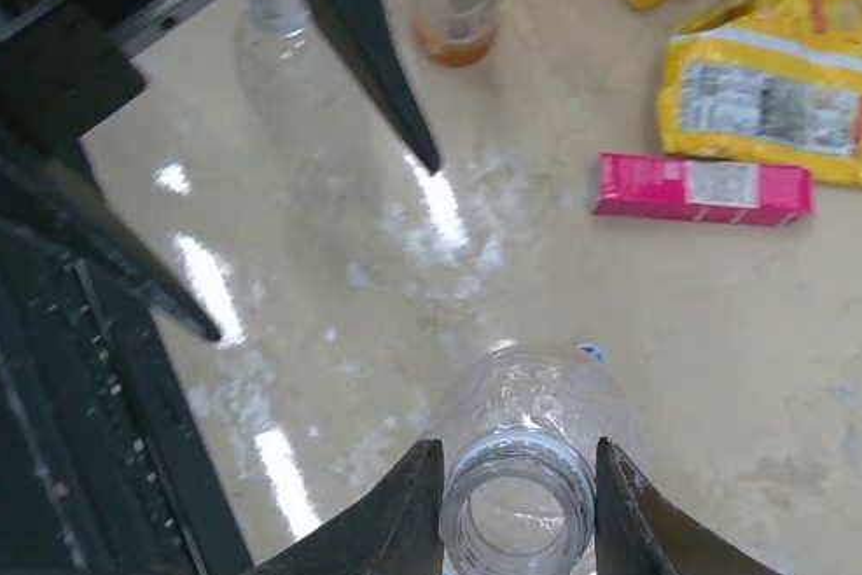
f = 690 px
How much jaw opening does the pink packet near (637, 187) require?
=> 4.3 centimeters
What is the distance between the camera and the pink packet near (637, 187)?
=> 49.8 centimeters
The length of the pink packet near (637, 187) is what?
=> 16.6 centimeters
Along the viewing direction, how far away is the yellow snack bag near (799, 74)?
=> 52.7 centimeters
